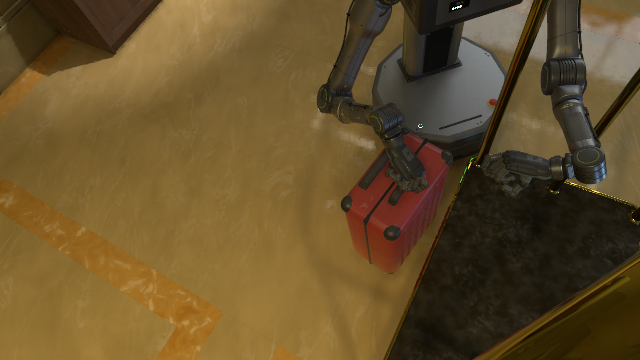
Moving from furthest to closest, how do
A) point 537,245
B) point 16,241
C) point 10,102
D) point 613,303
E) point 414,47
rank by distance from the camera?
point 10,102
point 16,241
point 414,47
point 537,245
point 613,303

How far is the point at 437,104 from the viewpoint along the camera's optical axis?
1.85 m

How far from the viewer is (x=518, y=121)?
204.7 cm

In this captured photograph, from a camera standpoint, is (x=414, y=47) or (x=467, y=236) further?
(x=414, y=47)

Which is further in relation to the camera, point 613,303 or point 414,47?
point 414,47

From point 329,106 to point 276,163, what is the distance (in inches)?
27.89

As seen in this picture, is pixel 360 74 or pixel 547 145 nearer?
pixel 547 145

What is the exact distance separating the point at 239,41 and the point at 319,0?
54.4cm

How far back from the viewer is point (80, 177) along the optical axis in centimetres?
226.5

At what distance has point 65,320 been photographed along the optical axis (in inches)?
75.72

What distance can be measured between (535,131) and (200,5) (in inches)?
82.44

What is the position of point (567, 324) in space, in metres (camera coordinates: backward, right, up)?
(-0.166, 0.095, -0.055)

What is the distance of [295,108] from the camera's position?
7.439 ft

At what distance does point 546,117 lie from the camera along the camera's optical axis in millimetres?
2036

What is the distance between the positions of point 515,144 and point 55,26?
2.81 metres

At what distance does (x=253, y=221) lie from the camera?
2010 millimetres

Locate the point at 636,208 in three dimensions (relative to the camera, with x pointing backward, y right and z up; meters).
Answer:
(-1.598, 1.169, -0.105)

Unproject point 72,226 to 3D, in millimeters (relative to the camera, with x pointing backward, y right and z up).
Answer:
(-2137, -1223, -230)

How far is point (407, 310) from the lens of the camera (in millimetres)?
1551

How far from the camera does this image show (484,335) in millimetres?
1475

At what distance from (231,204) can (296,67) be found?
33.84 inches

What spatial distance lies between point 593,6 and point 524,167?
1.72 metres

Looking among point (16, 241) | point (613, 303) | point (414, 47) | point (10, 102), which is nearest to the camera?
point (613, 303)
